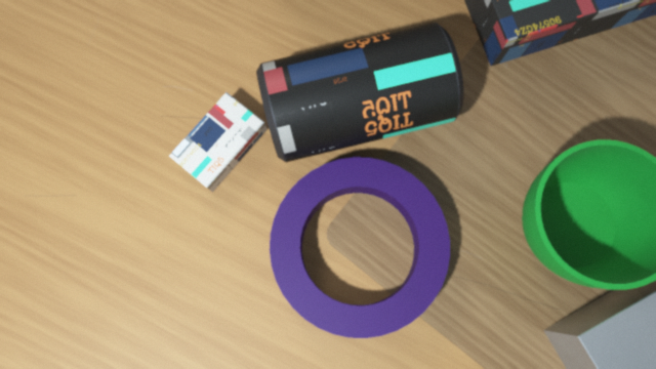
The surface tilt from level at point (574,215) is 0°.
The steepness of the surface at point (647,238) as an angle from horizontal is 78°.
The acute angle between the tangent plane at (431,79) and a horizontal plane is 23°.
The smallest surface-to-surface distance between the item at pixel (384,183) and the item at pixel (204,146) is 4.5 centimetres.
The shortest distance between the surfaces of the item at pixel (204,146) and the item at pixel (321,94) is 0.4 centimetres.
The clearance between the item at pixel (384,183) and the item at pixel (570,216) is 4.6 centimetres.
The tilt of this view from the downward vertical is 11°.
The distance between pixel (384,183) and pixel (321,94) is 7.4 centimetres.
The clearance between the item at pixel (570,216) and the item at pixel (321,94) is 6.1 centimetres.
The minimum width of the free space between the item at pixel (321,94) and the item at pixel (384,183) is 0.6 centimetres.
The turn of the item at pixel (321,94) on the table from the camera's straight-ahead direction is 80°.
